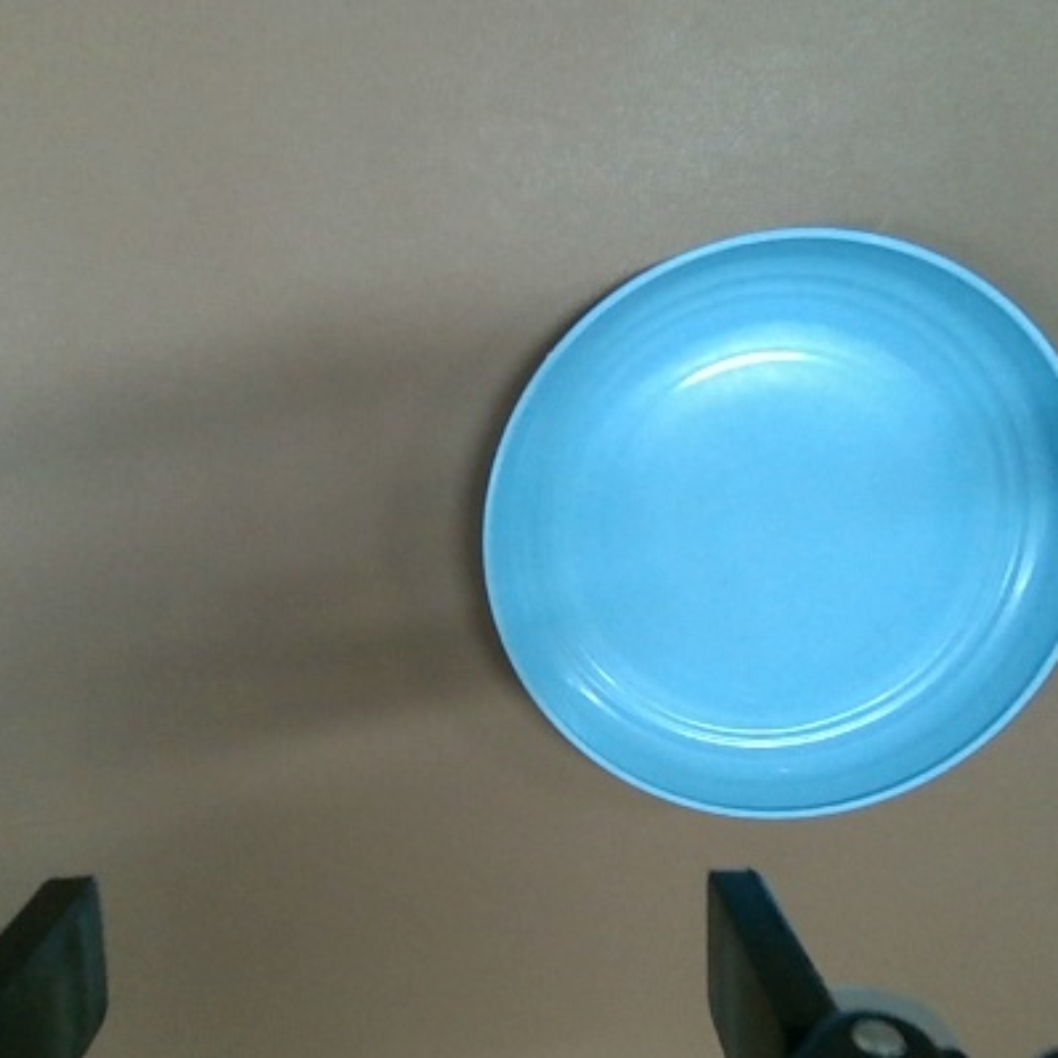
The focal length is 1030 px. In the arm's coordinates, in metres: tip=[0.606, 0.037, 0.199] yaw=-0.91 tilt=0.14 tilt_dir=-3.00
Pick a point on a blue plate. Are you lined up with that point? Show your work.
Blue plate: at (791, 547)
Going straight down, the gripper lands at: (477, 548)
Error right in the image ≈ 0.108 m
Error up in the image ≈ 0.001 m
Image right, in the arm's axes = (cos(yaw), sin(yaw)) = (cos(-0.91), sin(-0.91)) = (0.614, -0.790)
Image up, in the arm's axes = (-sin(yaw), cos(yaw)) = (0.790, 0.614)
Move = error right * image right + error up * image up = 0.108 * (0.614, -0.790) + 0.001 * (0.790, 0.614) = (0.067, -0.085) m
New position = tip + move = (0.606, 0.037) + (0.067, -0.085) = (0.673, -0.048) m
Length of the move = sqrt(0.067^2 + (-0.085)^2) = 0.108 m
Lined up (within 0.02 m)? 0.108 >= 0.02, so no
